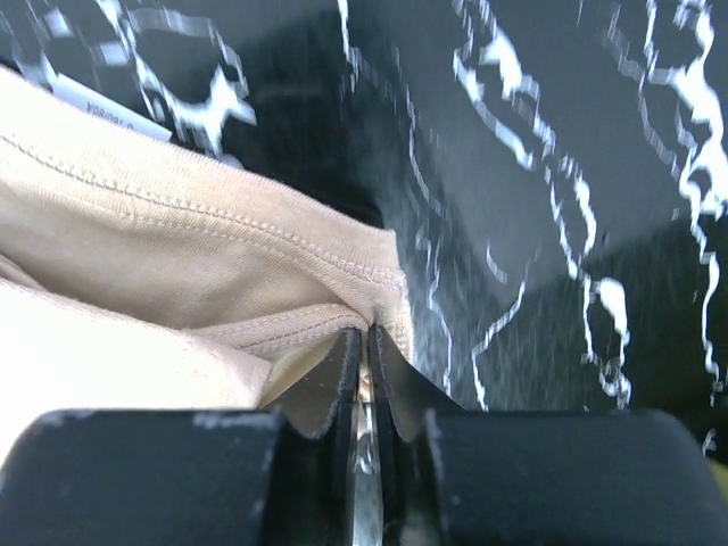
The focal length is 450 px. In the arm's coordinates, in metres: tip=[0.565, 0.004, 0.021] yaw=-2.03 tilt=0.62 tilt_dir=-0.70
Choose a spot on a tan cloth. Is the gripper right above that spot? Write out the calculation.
Tan cloth: at (173, 279)
Going straight down, the gripper lands at: (363, 335)
Offset right in the image ≈ -0.058 m
Offset up in the image ≈ 0.023 m
Image right, in the arm's axes = (cos(yaw), sin(yaw)) = (cos(-2.03), sin(-2.03)) = (-0.443, -0.896)
Image up, in the arm's axes = (-sin(yaw), cos(yaw)) = (0.896, -0.443)
Move = offset right × image right + offset up × image up = -0.058 × (-0.443, -0.896) + 0.023 × (0.896, -0.443) = (0.046, 0.042) m
Target = tip + move = (0.565, 0.004) + (0.046, 0.042) = (0.611, 0.046) m
Distance to move = √(0.046² + 0.042²) = 0.062 m
Lined up (within 0.02 m)? 0.062 ≥ 0.02, so no
